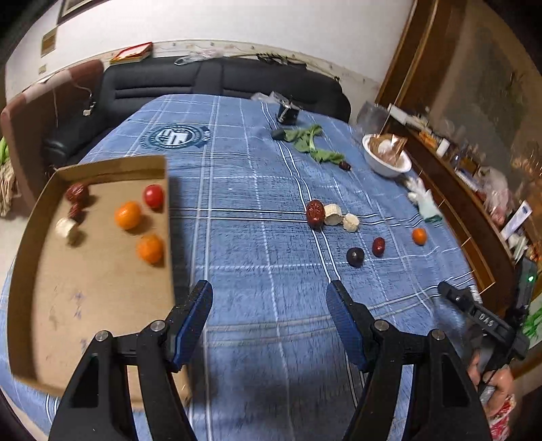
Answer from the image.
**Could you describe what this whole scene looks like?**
A black gripper reaches over a table covered with a blue patterned cloth, where small round items lie scattered near a brown open box. Behind the table is a dark sofa, and on the right a wooden surface holds assorted clutter. Another gripper-like device held by a hand shows at the right edge.

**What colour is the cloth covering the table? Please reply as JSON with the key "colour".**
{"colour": "blue"}

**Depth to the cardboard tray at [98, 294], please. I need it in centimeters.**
14.9

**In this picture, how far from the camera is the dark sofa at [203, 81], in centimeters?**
101.8

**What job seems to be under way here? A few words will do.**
Sorting small items into a box

